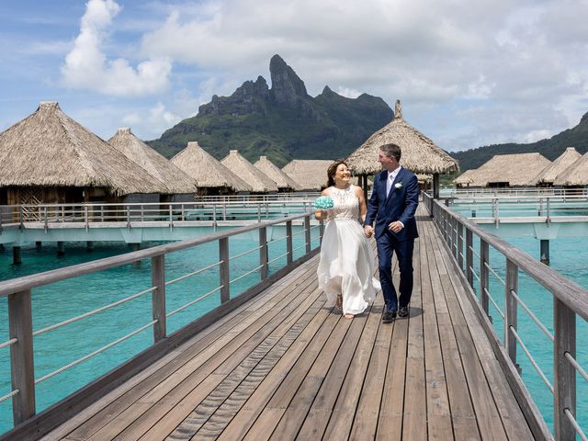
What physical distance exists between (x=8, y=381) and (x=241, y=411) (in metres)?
7.69

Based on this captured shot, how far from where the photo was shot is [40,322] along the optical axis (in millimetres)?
13195

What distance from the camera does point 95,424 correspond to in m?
3.10

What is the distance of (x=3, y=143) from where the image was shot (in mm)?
26000

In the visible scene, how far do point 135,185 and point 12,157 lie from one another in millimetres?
5288

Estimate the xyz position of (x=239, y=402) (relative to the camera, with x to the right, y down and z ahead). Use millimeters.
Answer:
(-322, 1075, 3373)

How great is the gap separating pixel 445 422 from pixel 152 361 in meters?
2.23

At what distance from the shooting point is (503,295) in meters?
15.1

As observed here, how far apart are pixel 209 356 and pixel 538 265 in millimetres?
2522

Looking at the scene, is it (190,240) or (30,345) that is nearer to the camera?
(30,345)

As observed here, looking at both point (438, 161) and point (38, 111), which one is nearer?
point (438, 161)

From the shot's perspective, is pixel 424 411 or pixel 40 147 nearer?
pixel 424 411

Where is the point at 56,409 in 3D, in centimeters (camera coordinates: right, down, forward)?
(-129, 103, 311)

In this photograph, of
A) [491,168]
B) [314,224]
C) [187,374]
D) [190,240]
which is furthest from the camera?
[491,168]

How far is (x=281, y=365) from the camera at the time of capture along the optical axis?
4141 mm

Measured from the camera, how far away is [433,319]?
5.64 metres

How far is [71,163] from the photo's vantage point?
24.1 metres

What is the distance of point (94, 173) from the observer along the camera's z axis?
2372 cm

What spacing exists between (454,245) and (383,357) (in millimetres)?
5766

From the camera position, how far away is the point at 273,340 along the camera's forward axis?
16.0 feet

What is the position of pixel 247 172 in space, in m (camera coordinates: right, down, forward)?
(-3.62, -3.77, 44.72)

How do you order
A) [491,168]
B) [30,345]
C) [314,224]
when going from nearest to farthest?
[30,345]
[314,224]
[491,168]

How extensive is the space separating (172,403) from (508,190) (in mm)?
44716
